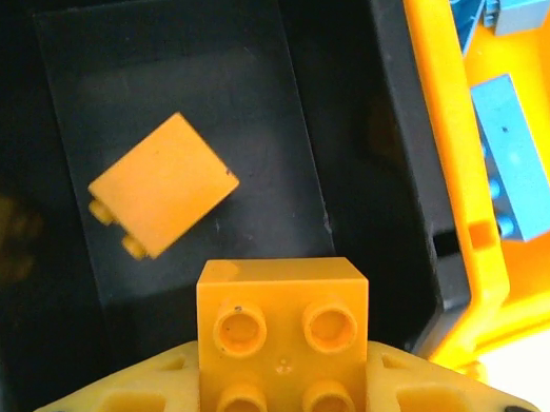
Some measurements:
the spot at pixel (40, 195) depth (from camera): 5.1 in
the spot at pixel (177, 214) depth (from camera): 5.4 in
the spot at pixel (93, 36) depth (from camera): 6.5 in
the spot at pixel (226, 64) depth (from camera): 6.8 in
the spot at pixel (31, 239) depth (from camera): 4.5 in
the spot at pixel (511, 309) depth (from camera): 5.8 in
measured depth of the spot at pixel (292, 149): 6.9 in
